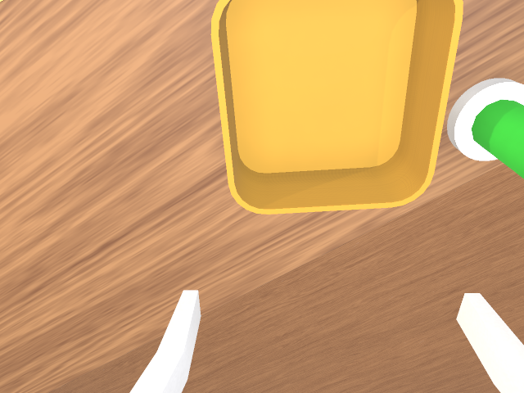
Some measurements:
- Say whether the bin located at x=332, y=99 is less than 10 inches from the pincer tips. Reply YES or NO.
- NO
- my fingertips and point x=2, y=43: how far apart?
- roughly 17.4 inches
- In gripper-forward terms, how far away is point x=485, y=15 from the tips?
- roughly 13.6 inches
